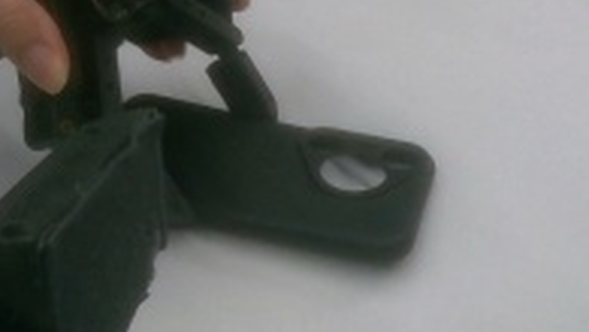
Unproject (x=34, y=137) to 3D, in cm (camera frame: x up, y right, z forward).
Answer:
(1.2, -10.1, 26.3)

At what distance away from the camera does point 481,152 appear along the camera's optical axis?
326mm

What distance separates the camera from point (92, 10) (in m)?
0.252

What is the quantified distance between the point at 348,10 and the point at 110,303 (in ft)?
1.287

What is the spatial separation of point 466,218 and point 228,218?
0.344 feet

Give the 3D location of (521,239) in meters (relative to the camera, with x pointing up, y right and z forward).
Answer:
(-0.032, 0.098, 0.279)

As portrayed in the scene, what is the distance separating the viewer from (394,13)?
1.458ft

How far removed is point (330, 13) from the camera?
44.7cm

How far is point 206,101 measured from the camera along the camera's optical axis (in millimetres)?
371

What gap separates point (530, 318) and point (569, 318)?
15mm

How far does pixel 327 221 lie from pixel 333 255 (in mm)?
14

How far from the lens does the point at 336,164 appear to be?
0.320 metres

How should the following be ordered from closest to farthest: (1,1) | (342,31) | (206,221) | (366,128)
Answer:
1. (1,1)
2. (206,221)
3. (366,128)
4. (342,31)

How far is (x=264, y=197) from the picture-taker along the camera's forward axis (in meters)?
0.294

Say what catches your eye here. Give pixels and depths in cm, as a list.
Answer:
- case (321, 179): 30.2 cm

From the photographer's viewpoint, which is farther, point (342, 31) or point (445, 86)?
point (342, 31)

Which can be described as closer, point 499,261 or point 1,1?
point 1,1

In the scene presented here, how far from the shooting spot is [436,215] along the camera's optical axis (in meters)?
0.292
